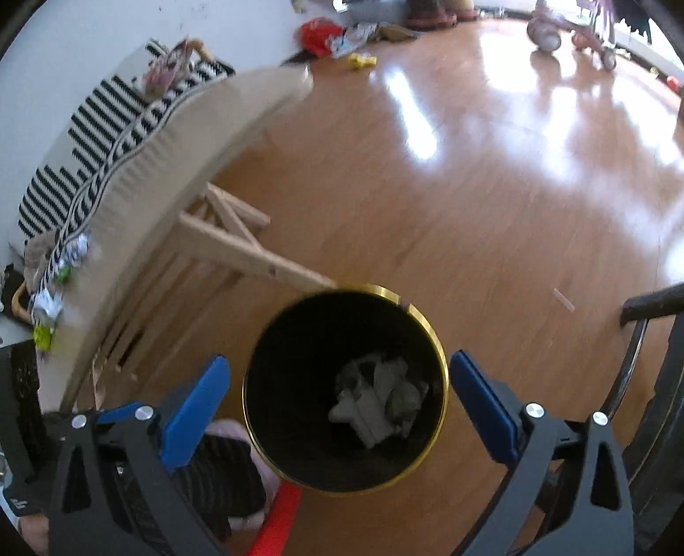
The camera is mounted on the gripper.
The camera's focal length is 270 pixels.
Operator: Between the spot at column 231, row 181 and the spot at column 146, row 182, what's closest to the camera?
A: the spot at column 231, row 181 B: the spot at column 146, row 182
Robot: B
Operator: Checking: how far is the spot at column 534, row 191 from my camera right now?
A: 57 centimeters B: 26 centimeters C: 121 centimeters
Robot: A
Operator: how far is the spot at column 401, row 268 from the spot at column 331, row 156 in real life
A: 24 centimeters B: 115 centimeters C: 53 centimeters
Robot: C
